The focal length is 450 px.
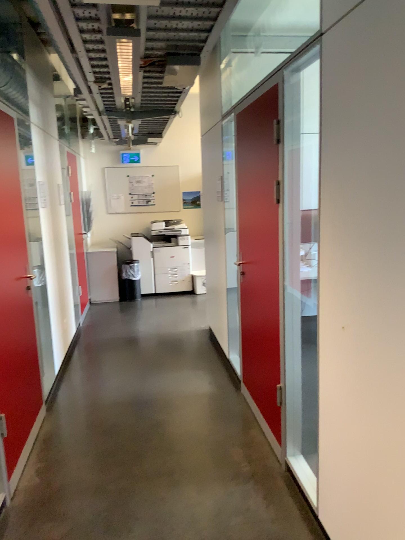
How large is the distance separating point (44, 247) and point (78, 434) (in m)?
1.48

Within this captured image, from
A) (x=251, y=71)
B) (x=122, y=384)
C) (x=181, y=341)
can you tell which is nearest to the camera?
(x=251, y=71)

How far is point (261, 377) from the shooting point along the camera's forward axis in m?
2.80

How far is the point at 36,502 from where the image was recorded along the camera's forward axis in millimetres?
2338

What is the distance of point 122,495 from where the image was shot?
2367 millimetres

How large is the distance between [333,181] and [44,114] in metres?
3.08

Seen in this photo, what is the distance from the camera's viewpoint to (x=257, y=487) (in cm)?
240

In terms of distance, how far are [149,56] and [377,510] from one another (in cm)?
226

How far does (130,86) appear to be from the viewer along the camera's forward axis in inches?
101

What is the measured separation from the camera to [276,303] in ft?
8.20

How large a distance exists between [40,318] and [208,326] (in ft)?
6.82

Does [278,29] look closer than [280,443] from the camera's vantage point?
No

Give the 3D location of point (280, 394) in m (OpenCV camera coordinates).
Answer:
(0.46, 0.75, 2.58)

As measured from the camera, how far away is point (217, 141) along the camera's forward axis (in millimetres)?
4047

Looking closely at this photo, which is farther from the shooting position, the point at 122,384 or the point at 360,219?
the point at 122,384

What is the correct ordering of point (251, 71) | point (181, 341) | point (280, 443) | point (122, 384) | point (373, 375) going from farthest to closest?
point (181, 341) → point (122, 384) → point (251, 71) → point (280, 443) → point (373, 375)

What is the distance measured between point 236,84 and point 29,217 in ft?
6.36

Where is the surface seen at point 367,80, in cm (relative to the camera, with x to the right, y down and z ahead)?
(51, -57, 139)

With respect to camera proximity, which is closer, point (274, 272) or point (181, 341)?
point (274, 272)

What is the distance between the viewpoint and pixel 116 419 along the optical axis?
125 inches

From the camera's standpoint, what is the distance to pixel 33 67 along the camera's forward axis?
3.60 m

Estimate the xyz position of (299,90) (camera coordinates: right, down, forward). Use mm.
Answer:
(484, -856, 2209)

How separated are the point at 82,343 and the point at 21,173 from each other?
90.8 inches
